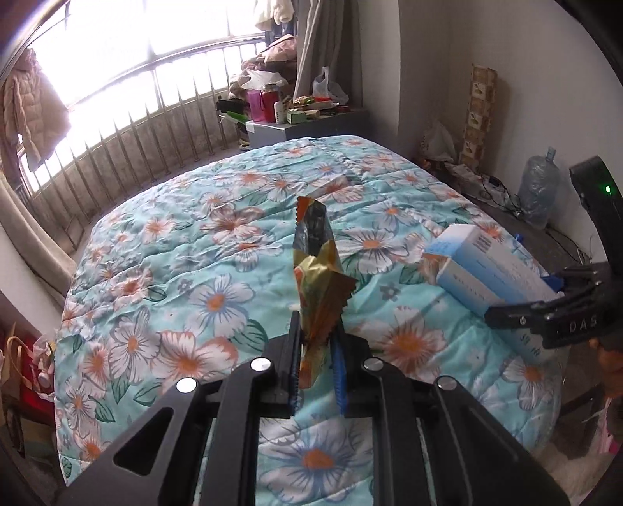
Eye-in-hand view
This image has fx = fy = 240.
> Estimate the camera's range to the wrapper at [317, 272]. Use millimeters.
About 81 millimeters.
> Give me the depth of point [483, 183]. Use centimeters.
About 104.8 centimeters.
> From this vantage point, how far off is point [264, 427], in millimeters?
About 123 millimeters.
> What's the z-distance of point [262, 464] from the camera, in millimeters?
About 105 millimeters.
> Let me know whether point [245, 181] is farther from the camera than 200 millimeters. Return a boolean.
True
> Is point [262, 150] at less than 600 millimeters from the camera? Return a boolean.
True
